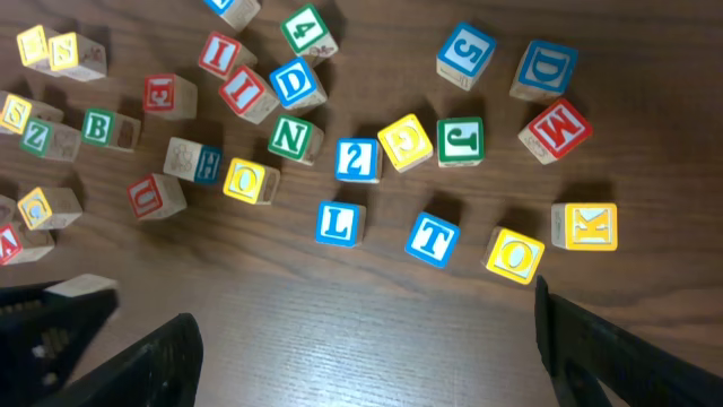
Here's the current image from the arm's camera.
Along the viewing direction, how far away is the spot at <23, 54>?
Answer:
33.4 cm
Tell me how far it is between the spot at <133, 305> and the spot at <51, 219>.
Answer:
10.7 cm
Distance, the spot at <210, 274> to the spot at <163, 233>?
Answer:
6.0 cm
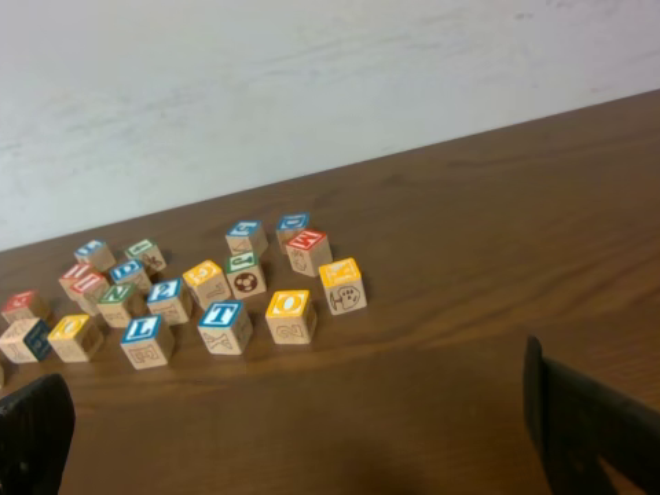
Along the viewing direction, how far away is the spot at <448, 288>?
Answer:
36.9 cm
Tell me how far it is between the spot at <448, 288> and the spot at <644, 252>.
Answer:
14.6 cm
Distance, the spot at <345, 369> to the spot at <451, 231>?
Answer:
18.5 cm
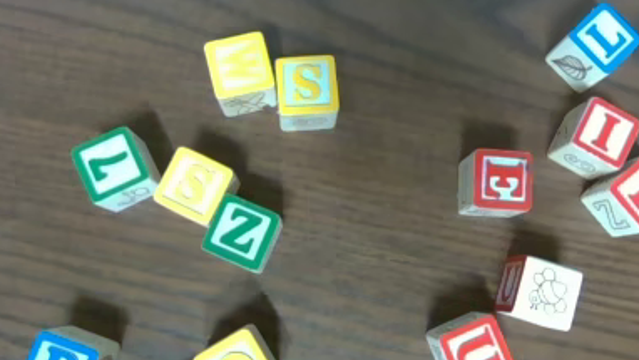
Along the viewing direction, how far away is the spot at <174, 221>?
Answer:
29.2 cm
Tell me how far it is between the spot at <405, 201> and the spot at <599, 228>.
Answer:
11.1 cm
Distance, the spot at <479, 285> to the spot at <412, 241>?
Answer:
4.3 cm
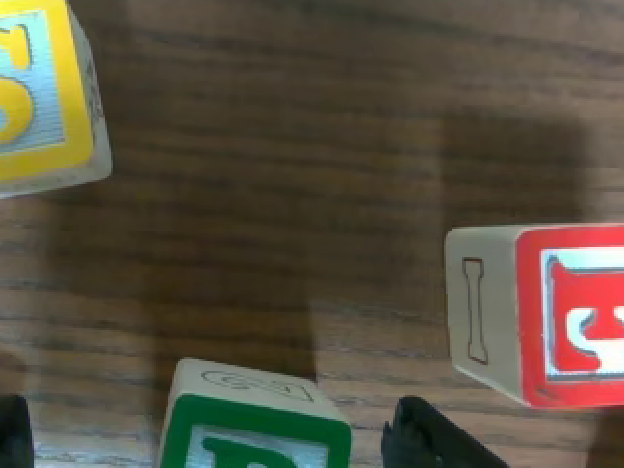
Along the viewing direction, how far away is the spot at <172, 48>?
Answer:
13.2 cm
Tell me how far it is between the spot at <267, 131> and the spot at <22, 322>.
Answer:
6.5 cm
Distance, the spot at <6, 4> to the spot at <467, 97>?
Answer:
9.5 cm
